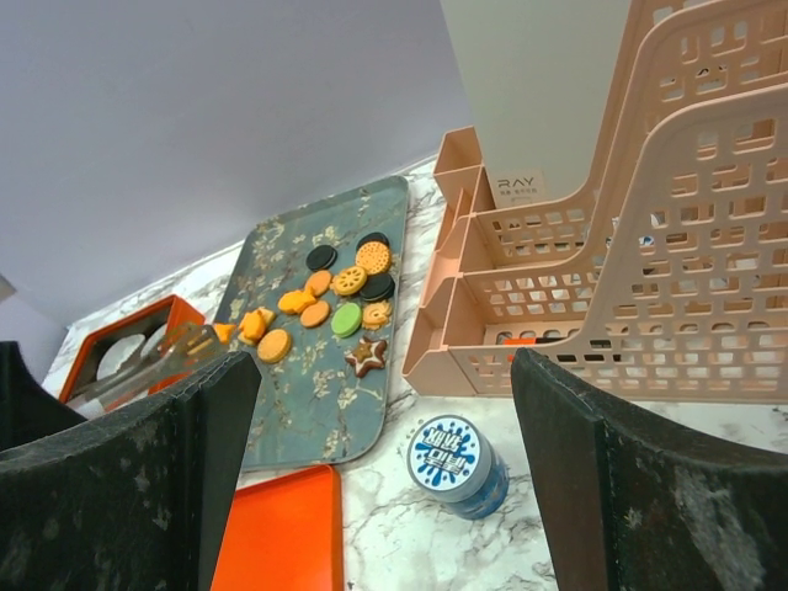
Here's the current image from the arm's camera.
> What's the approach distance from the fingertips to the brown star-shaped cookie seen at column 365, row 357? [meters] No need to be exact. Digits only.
0.22
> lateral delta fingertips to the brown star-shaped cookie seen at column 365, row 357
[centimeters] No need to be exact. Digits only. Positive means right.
-3
